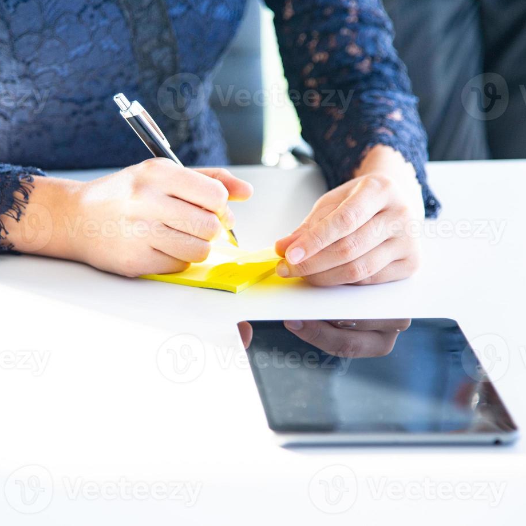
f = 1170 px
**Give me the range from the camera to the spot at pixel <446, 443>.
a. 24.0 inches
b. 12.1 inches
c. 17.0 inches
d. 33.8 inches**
d.

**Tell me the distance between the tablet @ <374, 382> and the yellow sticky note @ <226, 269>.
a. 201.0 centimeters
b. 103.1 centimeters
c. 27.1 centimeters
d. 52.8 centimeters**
c.

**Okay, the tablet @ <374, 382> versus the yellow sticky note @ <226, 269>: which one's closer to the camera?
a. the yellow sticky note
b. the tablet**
b.

